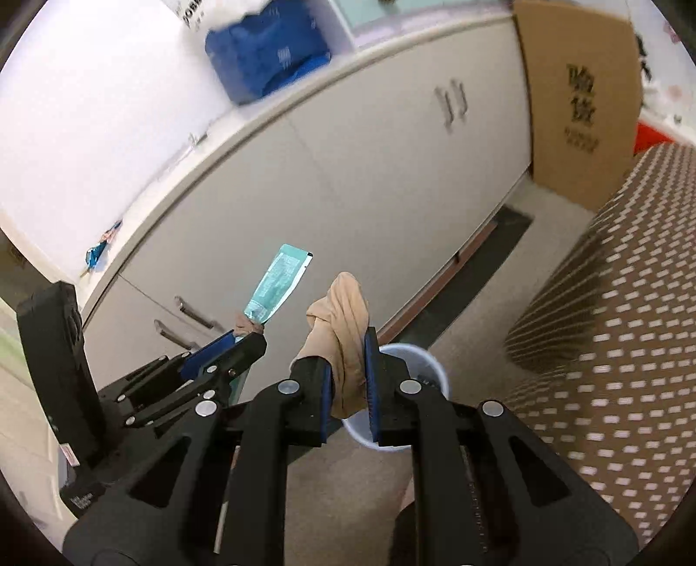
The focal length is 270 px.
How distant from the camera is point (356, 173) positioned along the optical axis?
1.661ft

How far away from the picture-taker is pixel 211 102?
0.616 meters

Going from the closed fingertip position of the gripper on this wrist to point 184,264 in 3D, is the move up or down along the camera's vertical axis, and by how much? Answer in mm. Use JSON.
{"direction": "up", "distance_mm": 44}

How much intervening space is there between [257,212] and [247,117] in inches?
6.59

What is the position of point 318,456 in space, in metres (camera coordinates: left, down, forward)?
(0.101, 0.614, 0.721)

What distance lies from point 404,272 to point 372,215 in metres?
0.242

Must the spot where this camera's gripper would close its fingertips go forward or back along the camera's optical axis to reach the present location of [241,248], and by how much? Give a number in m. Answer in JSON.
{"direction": "forward", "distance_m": 0.318}

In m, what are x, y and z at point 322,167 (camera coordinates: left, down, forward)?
(0.049, -0.182, 0.459)

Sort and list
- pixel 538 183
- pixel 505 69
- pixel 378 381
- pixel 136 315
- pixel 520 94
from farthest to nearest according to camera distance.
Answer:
pixel 538 183
pixel 520 94
pixel 505 69
pixel 136 315
pixel 378 381

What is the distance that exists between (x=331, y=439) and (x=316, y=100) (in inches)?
35.77

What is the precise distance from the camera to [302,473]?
2.298 ft

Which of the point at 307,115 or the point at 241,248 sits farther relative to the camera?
the point at 241,248

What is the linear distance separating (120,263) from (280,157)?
1.060 feet

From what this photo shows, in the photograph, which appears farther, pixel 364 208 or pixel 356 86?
pixel 364 208

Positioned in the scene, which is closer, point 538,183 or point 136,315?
point 136,315

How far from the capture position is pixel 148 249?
13.56 inches

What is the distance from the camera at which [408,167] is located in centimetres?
57.5

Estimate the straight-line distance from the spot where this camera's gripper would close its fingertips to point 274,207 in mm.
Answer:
372

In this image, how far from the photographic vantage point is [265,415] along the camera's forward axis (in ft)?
0.207

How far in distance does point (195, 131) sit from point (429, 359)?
0.885 meters

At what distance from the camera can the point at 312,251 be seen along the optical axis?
542 millimetres

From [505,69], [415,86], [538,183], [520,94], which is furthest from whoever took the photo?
[538,183]

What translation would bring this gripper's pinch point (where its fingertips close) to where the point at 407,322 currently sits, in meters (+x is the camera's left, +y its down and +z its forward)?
(-0.196, 0.145, 0.764)

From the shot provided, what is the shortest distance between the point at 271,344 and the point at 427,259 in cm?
51.4

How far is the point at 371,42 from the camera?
0.461 metres

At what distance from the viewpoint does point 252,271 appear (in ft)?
1.580

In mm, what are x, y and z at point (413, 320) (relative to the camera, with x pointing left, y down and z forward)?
(-221, 175, 896)
